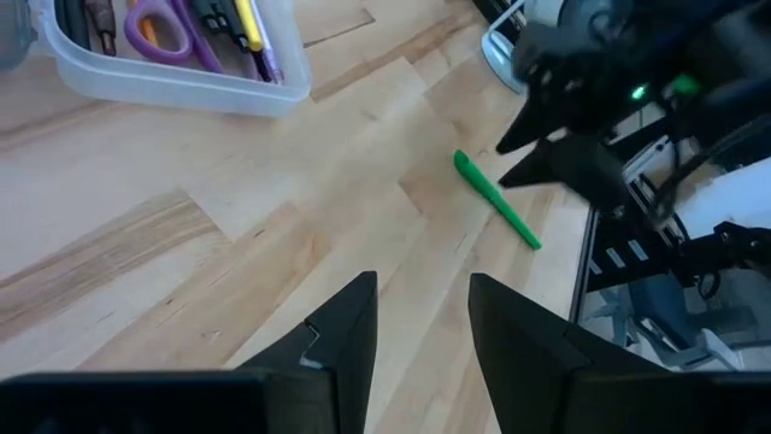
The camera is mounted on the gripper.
Q: image from the wrist: is it up or down to get on the purple pen
A: up
Q: Are my fingertips within 13 centimetres of the orange pencil at x=148, y=30?
A: no
Q: Where do I need to move, side to side and up and down, to be pointing at the yellow pencil at x=245, y=18?
A: 10.9 centimetres to the left / 9.5 centimetres up
